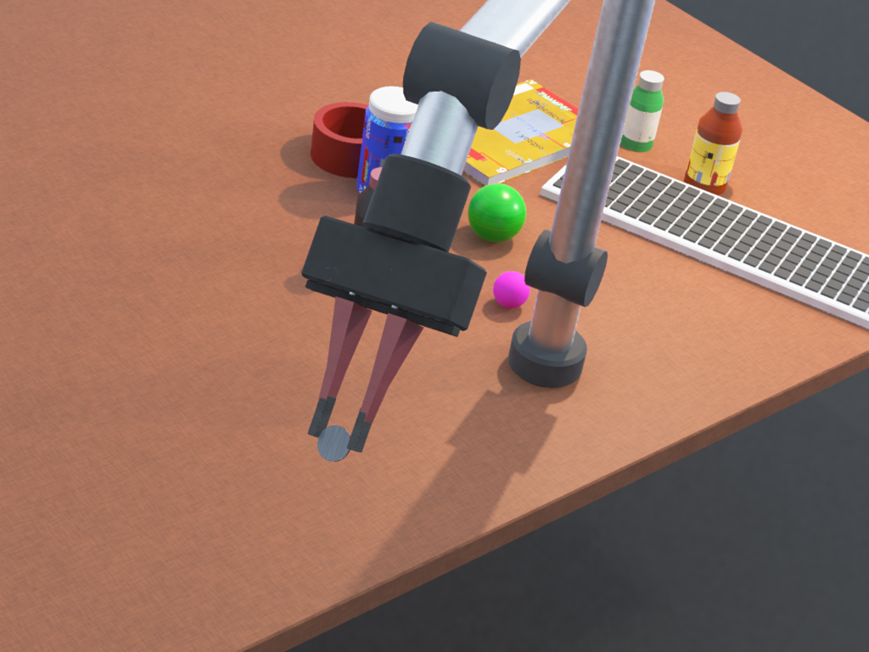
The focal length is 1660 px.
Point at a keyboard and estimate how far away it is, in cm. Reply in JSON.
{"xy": [736, 239], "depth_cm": 194.7}
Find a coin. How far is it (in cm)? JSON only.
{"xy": [333, 443], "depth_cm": 116.3}
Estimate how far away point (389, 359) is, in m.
1.148
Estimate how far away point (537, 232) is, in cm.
193.3
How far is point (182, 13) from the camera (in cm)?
225.2
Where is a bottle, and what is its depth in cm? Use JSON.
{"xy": [643, 113], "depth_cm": 208.1}
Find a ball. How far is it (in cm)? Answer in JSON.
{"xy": [511, 289], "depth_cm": 177.8}
